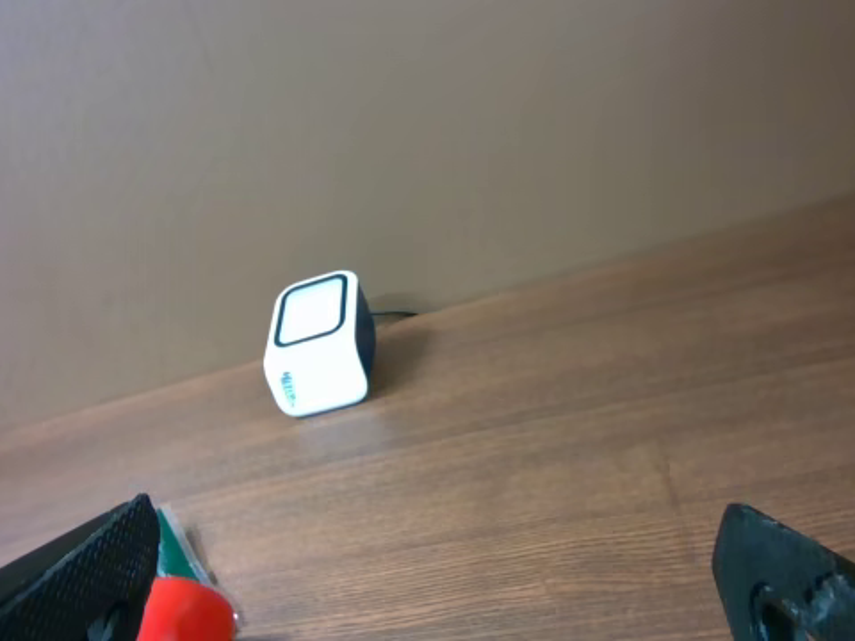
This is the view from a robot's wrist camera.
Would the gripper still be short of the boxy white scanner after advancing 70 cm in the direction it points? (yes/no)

no

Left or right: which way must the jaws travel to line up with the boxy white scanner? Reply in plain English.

For the boxy white scanner, it's left.

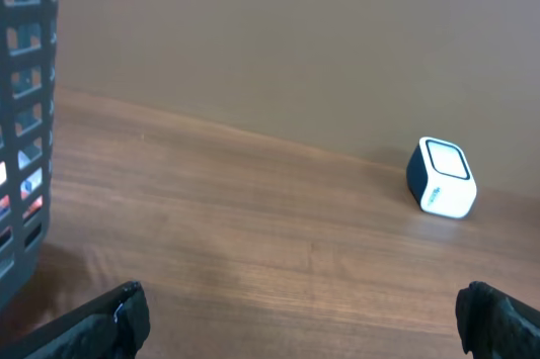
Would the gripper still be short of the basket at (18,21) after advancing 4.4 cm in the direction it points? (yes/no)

yes

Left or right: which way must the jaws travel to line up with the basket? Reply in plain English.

For the basket, it's left.

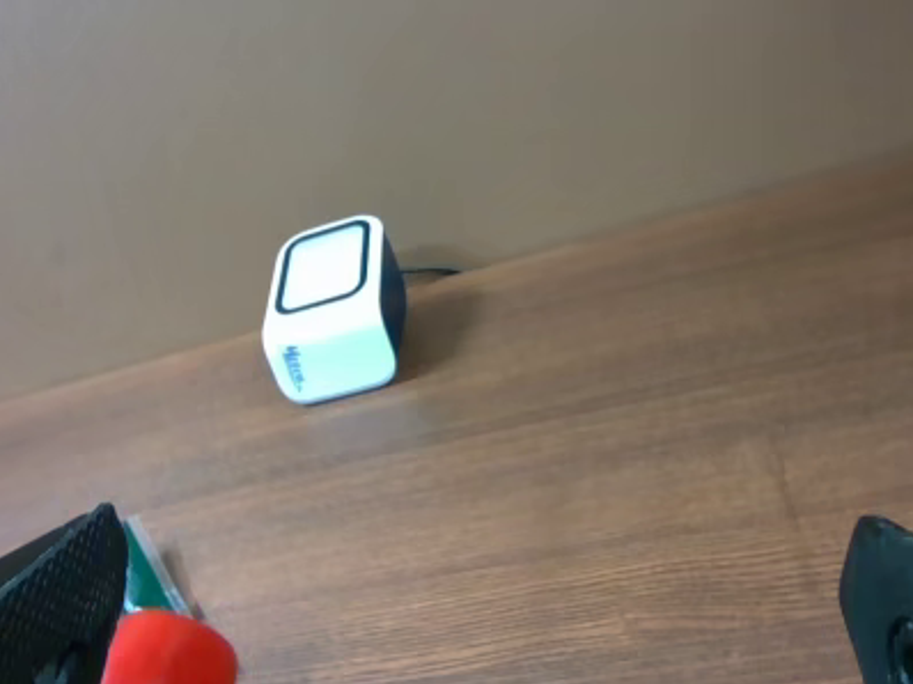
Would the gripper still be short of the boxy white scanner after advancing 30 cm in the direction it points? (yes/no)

yes

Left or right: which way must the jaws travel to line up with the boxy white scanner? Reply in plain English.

For the boxy white scanner, it's left.

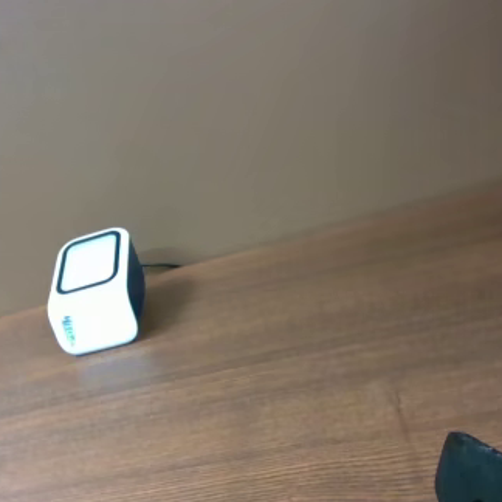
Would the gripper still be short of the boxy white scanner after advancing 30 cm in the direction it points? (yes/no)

yes

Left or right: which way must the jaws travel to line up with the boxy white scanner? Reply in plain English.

For the boxy white scanner, it's left.

